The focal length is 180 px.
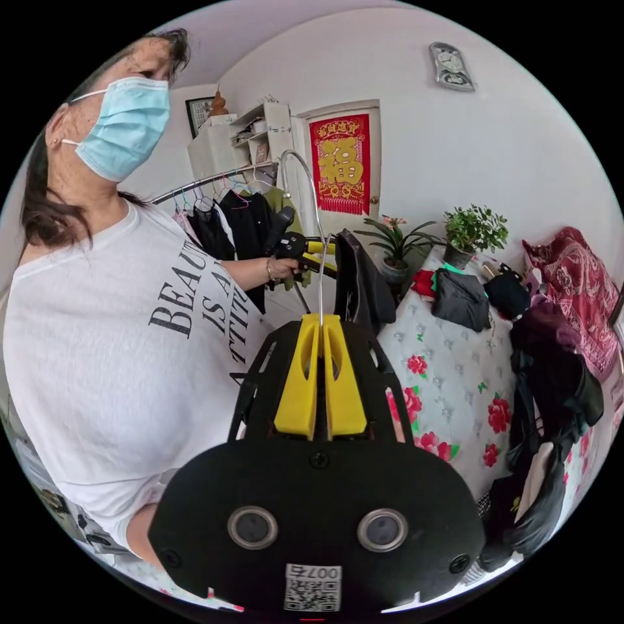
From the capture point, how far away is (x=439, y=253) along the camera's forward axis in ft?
3.927

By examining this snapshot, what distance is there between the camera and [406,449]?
0.044 meters

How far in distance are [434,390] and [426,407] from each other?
0.258ft

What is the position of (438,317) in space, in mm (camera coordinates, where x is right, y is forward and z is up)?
(625, 783, 10)

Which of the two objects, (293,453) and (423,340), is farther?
(423,340)

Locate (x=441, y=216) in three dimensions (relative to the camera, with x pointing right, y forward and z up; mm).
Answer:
(1057, 1133, 845)

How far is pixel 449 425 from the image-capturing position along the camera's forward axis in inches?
18.33

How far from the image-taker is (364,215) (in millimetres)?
1597

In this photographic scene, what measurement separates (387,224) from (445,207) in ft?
1.754

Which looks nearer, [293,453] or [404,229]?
[293,453]

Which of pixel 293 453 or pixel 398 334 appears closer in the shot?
pixel 293 453

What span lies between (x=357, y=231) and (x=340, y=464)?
1843 mm

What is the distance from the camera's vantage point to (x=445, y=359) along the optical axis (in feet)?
2.096

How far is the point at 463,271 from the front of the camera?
0.987 metres

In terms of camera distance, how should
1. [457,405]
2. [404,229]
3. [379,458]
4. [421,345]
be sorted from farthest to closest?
[404,229], [421,345], [457,405], [379,458]

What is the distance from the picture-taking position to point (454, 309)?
71.5 cm

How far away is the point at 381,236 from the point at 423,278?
0.821 m

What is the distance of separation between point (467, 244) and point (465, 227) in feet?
0.382

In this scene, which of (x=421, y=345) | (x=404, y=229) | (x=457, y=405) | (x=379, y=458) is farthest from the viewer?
(x=404, y=229)

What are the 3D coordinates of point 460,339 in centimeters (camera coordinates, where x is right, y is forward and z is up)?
(69.8, 69.3, -9.5)

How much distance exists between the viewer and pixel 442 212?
1.117 m

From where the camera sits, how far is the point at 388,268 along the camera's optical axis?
1.631 meters
